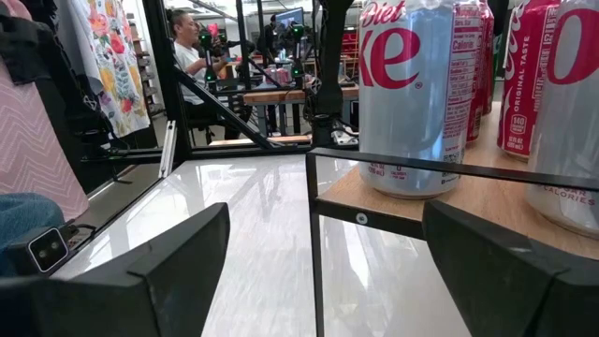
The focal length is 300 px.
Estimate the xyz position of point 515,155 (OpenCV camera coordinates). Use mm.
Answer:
(169, -11, 236)

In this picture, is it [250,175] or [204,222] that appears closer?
[204,222]

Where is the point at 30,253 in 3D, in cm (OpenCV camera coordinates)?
(-32.8, 10.1, 36.2)

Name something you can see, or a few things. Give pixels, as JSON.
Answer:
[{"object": "person", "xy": [187, 47]}]

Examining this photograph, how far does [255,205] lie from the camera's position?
55.1 cm

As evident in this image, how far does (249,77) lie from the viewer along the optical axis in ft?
8.65

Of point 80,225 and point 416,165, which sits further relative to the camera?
point 80,225

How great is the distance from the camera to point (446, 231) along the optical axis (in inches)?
3.58

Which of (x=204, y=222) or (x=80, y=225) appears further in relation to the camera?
(x=80, y=225)

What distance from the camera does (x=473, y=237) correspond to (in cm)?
8.0

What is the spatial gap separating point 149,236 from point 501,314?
0.50 m

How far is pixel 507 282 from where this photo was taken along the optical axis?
0.07 m

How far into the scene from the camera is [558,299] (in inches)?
2.23

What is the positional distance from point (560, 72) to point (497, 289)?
0.12m

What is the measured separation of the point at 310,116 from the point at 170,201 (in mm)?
384

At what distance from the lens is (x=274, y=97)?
244.6 centimetres

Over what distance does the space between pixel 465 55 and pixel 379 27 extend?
0.153 ft

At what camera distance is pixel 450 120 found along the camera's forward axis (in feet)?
0.54
